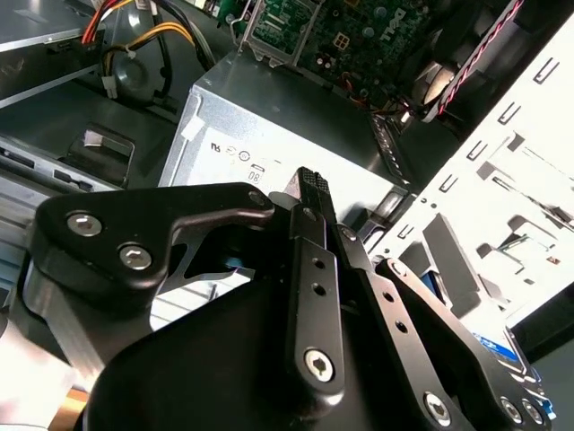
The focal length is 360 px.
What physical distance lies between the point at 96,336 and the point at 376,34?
302 millimetres

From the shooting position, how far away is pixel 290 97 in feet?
0.82

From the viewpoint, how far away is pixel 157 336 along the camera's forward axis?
6.5 centimetres

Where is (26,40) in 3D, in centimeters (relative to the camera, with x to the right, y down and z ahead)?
(-16.3, -10.8, 22.0)

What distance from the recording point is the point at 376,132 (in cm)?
28.4

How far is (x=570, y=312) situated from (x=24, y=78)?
2.00 m

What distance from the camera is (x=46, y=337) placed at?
76 millimetres

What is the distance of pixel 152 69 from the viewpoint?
0.33 metres

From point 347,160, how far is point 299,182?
6.8 cm

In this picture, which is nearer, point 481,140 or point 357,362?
point 357,362

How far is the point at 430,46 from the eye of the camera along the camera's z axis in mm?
241

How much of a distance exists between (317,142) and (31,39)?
19.5 cm

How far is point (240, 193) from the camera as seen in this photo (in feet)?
0.37

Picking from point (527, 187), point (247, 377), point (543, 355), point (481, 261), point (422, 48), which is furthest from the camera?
point (543, 355)

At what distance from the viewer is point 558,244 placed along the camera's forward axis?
0.41m

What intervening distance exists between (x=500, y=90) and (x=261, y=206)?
0.14m

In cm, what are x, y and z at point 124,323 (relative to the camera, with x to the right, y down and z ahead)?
(-3.2, 2.1, 6.9)

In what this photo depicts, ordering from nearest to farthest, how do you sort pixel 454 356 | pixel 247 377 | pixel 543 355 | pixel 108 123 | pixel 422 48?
pixel 247 377 → pixel 454 356 → pixel 422 48 → pixel 108 123 → pixel 543 355

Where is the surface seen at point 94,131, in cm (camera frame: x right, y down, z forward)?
(-11.3, -4.9, 20.8)

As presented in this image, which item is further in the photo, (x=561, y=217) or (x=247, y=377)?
(x=561, y=217)

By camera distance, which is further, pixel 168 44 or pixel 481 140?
pixel 168 44

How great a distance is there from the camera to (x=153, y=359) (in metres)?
0.06

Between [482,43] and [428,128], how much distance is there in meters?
0.09
